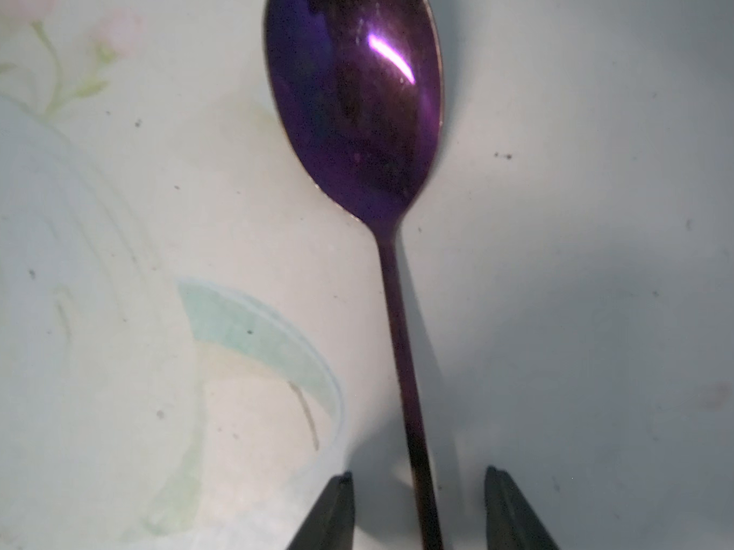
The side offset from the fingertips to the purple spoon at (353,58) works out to 1.3 cm left.
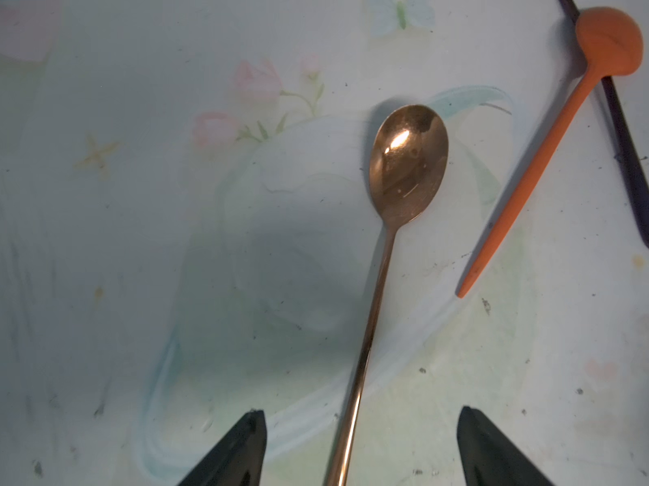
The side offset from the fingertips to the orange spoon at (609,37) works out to 13.3 cm right.
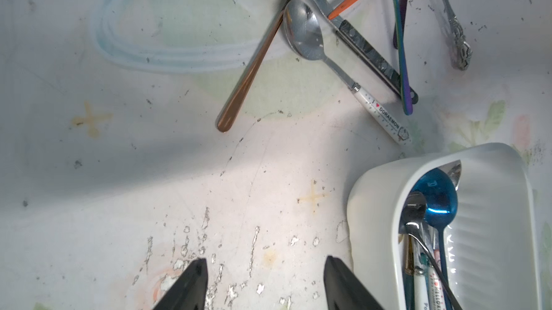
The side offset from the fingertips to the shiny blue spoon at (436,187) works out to 15.2 cm right.
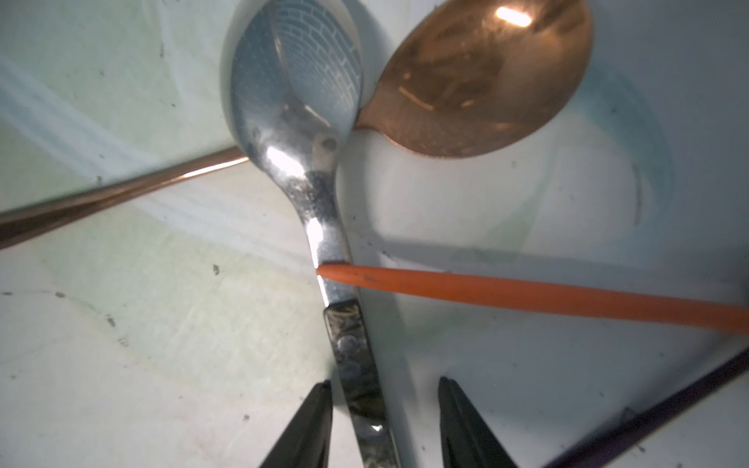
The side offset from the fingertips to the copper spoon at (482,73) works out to 2.8 cm right.
